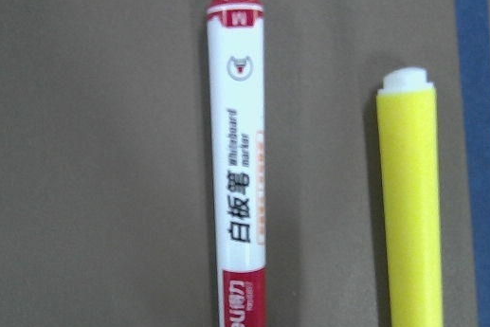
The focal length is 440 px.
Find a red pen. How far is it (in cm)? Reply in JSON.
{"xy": [234, 13], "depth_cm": 11.5}
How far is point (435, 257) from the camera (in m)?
0.134
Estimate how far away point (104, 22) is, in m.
0.131
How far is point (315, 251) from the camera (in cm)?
14.6
